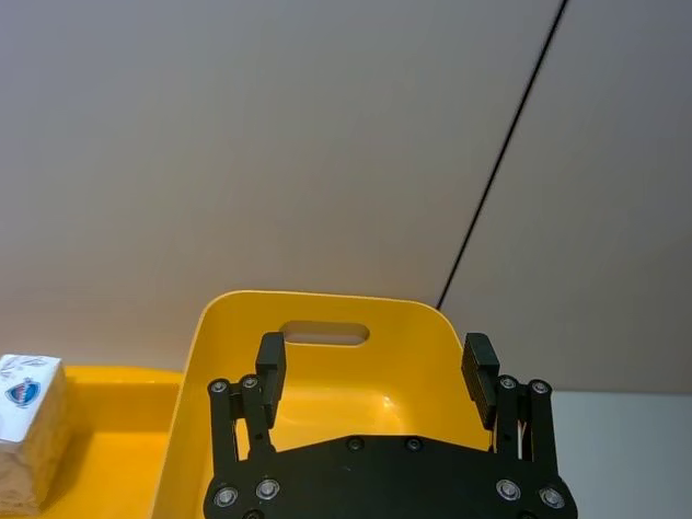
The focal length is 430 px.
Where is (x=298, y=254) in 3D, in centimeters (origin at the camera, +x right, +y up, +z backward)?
(-3.7, 0.4, -33.3)

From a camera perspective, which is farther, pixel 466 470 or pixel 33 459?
pixel 33 459

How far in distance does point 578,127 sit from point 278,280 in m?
0.241

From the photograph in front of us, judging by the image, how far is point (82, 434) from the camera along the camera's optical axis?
345 mm

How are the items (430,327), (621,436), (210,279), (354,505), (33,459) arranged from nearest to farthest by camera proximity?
(354,505) → (33,459) → (210,279) → (430,327) → (621,436)

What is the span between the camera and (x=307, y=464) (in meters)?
0.115

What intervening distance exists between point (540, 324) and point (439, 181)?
7.68 inches

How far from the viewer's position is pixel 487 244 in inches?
13.31

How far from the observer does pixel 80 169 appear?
0.275 m

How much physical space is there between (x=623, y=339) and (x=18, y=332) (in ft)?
1.828

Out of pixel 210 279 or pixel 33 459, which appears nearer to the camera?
pixel 33 459

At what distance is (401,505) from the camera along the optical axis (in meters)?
0.105

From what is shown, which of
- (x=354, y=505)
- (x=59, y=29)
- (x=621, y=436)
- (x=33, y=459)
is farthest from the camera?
(x=621, y=436)

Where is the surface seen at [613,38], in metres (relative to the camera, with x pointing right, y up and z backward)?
(0.156, 0.129, -0.247)

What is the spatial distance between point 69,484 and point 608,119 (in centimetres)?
45.8

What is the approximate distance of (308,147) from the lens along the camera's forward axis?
0.911 feet

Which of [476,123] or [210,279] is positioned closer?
[476,123]

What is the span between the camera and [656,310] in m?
0.397

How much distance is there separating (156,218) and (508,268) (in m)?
0.276

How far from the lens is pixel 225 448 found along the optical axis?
128mm

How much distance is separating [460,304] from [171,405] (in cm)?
25.4

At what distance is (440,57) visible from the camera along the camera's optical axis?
0.817 ft

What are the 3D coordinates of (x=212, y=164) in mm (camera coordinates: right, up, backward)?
(-87, 62, -281)
